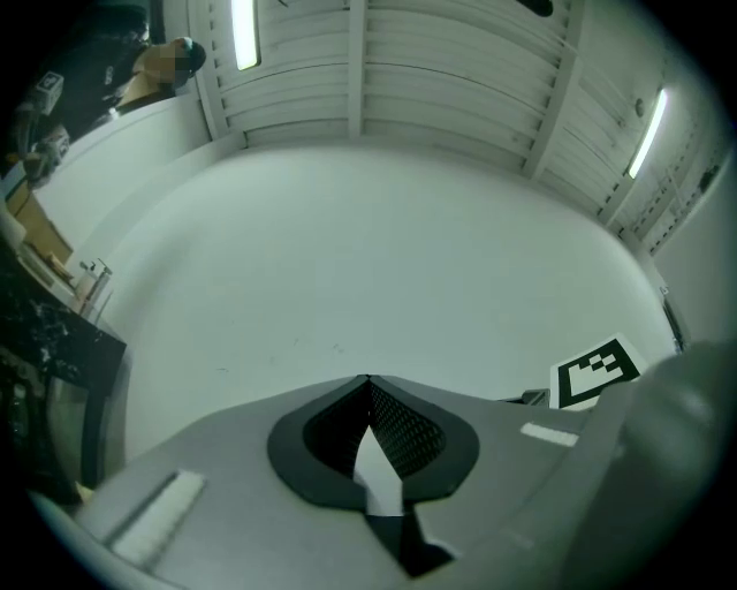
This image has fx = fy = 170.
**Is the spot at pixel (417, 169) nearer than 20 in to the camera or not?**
No

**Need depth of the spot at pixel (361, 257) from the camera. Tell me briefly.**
The estimated depth of the spot at pixel (361, 257) from the camera is 402 mm.

